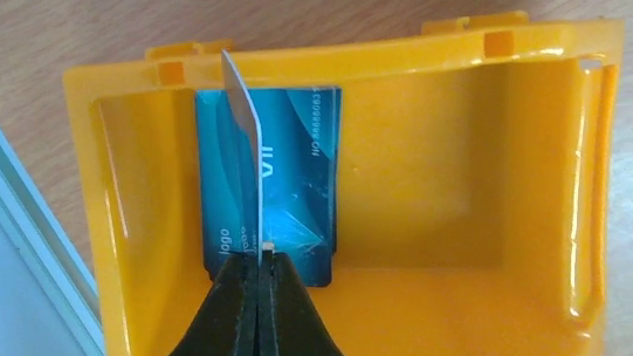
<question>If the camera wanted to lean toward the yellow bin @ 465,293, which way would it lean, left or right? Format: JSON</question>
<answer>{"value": "right"}</answer>
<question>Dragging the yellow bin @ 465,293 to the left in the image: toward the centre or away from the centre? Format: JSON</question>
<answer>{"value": "toward the centre"}</answer>
